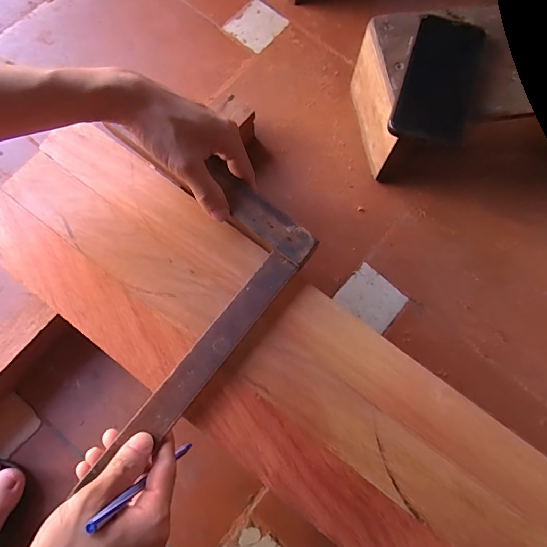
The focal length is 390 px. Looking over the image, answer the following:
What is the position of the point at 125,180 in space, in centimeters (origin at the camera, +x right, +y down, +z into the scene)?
(-14.9, -9.4, 39.7)

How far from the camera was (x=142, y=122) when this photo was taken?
0.316m

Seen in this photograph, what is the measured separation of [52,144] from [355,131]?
37.3cm

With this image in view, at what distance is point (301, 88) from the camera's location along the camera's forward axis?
1.819ft

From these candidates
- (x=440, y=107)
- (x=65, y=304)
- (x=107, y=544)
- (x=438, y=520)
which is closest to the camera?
(x=107, y=544)

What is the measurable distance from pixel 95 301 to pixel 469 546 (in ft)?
1.252

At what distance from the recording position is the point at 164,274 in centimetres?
37.4

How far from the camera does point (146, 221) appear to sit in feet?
1.265

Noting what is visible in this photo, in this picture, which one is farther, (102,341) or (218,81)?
(218,81)

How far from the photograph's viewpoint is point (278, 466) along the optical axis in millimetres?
334

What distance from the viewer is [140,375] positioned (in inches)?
13.86

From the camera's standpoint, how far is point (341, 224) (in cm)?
50.4

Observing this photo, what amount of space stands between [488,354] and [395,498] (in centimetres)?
22.5

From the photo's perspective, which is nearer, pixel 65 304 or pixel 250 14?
pixel 65 304

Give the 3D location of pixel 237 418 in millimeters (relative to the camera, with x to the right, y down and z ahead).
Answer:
(-31, 126, 344)

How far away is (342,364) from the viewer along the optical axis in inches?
14.10

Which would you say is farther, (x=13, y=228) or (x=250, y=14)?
(x=250, y=14)

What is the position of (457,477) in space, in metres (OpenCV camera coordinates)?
(0.157, 0.174, 0.336)

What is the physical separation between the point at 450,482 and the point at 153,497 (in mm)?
243

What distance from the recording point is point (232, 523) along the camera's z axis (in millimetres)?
416

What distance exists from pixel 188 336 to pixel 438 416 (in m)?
0.234

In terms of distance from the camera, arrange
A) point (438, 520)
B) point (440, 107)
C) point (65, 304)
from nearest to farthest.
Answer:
point (438, 520)
point (65, 304)
point (440, 107)

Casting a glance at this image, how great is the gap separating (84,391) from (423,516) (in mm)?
363
